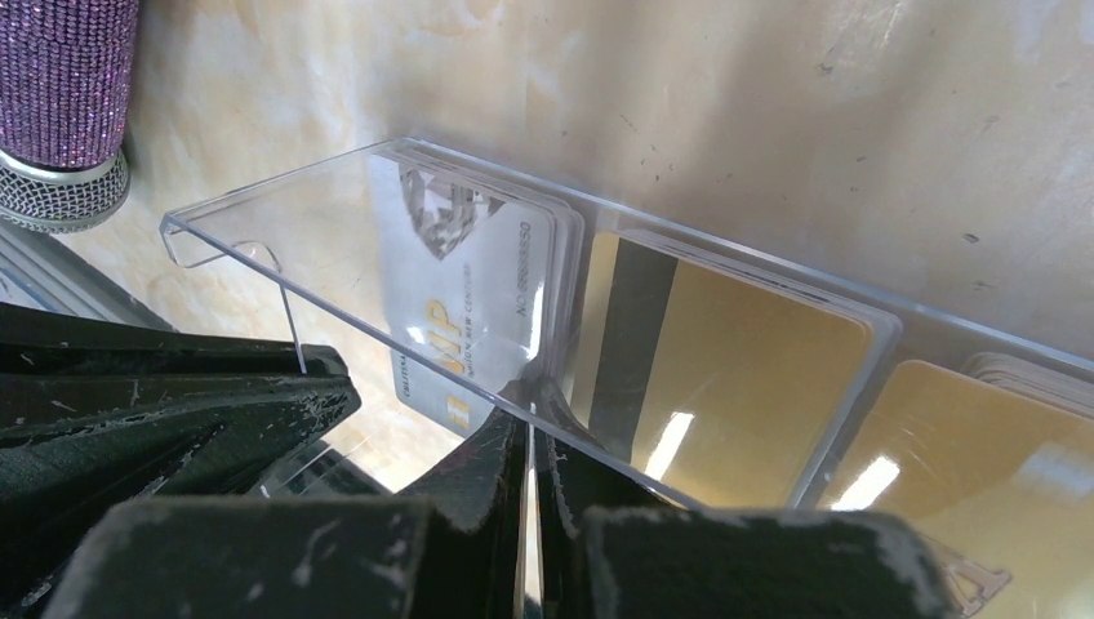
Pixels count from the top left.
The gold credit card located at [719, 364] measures 2 inches across.
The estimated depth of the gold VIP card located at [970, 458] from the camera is 4 inches.
